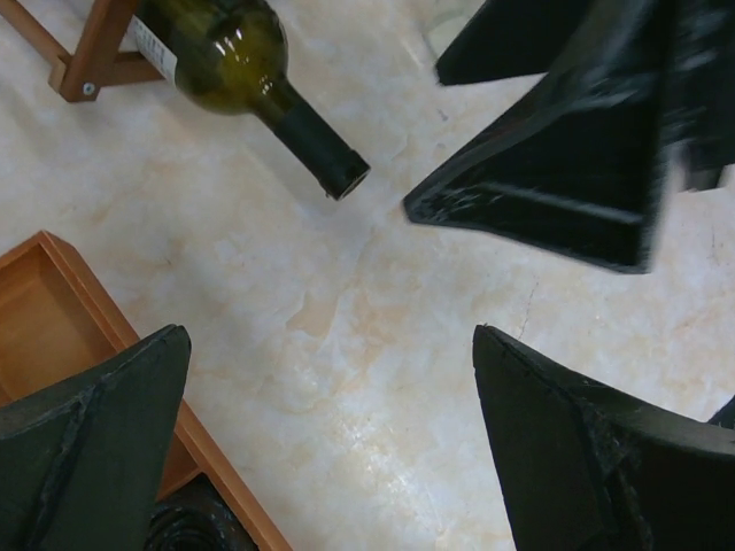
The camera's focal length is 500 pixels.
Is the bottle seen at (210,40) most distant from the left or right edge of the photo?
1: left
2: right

2

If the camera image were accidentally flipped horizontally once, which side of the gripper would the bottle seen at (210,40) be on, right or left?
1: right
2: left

1

